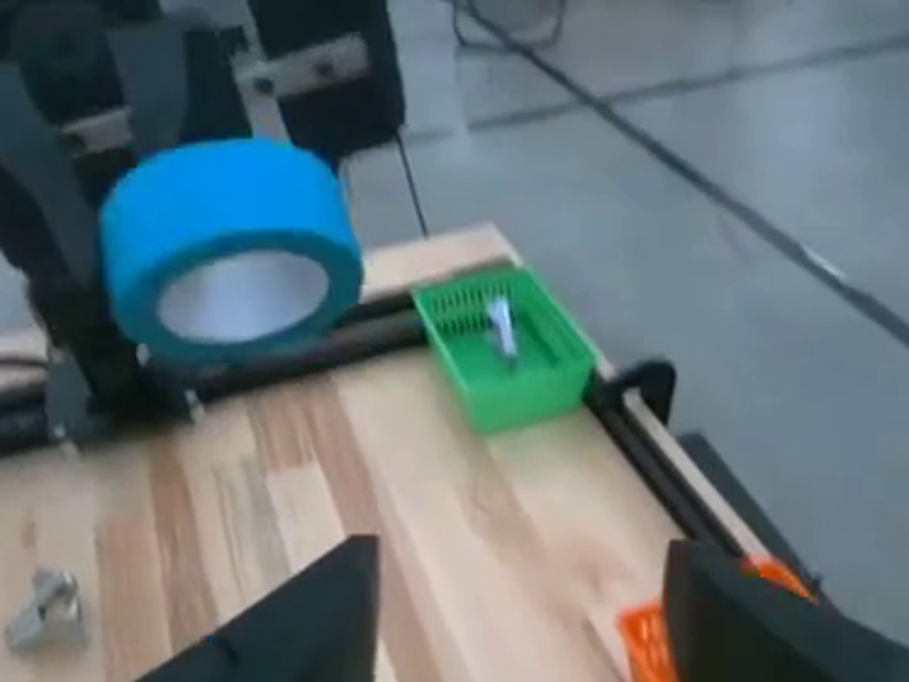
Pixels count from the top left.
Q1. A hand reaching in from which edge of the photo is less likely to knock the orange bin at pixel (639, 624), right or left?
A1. Left.

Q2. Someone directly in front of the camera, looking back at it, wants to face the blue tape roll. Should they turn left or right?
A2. Right.

